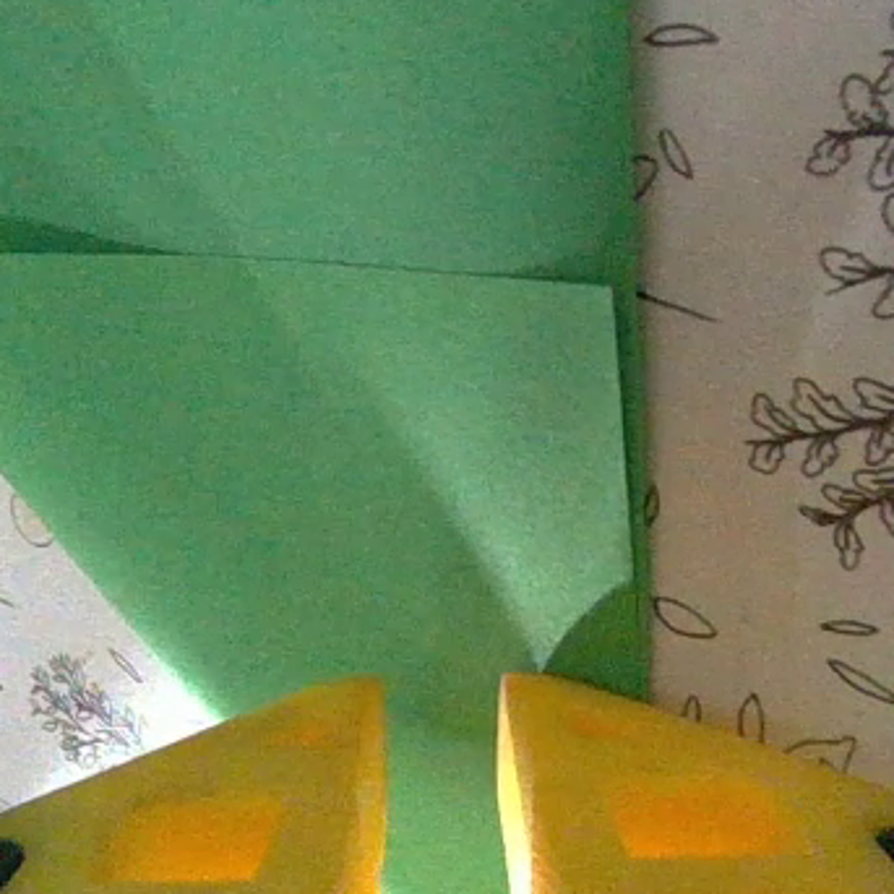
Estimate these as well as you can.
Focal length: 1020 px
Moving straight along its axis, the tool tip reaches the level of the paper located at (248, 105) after 0.021 m.
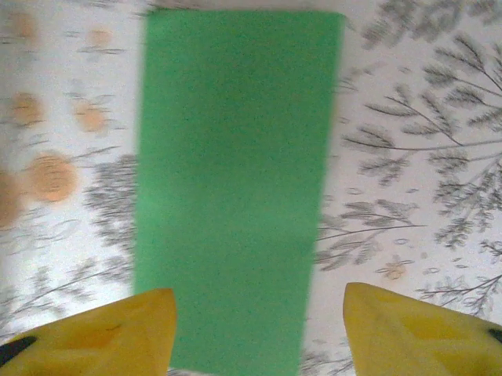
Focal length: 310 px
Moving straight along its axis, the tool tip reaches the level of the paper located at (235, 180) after 0.080 m.
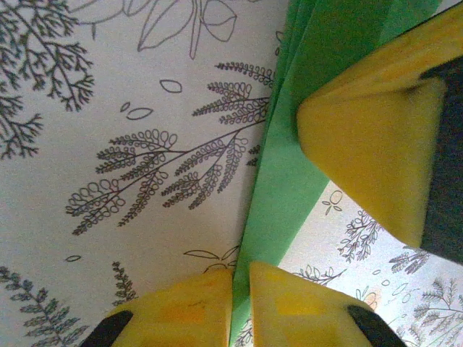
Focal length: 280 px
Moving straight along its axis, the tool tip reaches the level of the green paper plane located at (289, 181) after 0.011 m.
